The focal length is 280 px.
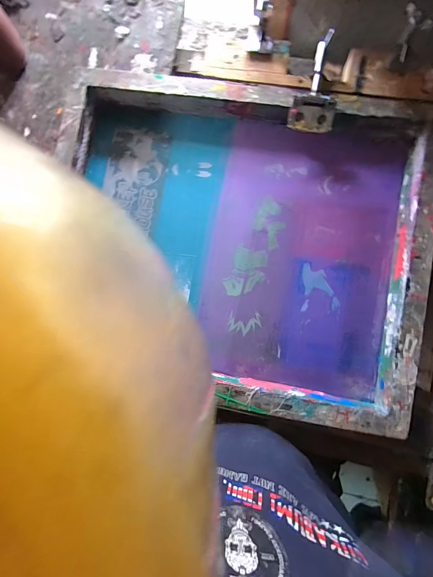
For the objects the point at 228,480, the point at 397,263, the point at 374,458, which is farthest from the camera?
the point at 374,458

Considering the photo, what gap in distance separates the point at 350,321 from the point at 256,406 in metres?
0.19

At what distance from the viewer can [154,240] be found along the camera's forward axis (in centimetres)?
44.0

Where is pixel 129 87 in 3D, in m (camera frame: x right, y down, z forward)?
(-0.130, -0.301, 0.424)

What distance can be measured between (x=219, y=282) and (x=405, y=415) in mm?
303

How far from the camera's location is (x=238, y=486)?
0.26 metres

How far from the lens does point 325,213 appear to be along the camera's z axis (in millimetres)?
431

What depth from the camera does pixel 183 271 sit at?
17.23 inches

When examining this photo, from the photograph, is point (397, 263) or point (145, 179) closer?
point (397, 263)

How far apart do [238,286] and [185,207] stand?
151 millimetres

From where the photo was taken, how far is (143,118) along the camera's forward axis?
0.45 meters

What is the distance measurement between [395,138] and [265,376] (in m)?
0.40

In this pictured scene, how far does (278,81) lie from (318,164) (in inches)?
5.13

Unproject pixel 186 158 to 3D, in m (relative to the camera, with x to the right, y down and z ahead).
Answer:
(-0.048, -0.207, 0.452)

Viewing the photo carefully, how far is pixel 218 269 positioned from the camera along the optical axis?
43.7 centimetres

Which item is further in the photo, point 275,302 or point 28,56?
point 28,56

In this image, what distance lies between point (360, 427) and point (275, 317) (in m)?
0.18

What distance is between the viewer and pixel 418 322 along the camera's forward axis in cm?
37.1

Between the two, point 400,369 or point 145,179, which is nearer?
point 400,369

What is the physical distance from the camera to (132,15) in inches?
18.51

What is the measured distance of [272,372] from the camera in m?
0.42

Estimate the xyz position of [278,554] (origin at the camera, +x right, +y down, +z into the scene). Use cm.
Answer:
(4.5, 19.3, 20.5)

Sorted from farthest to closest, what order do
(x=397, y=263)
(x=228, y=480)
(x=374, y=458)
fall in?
(x=374, y=458)
(x=397, y=263)
(x=228, y=480)
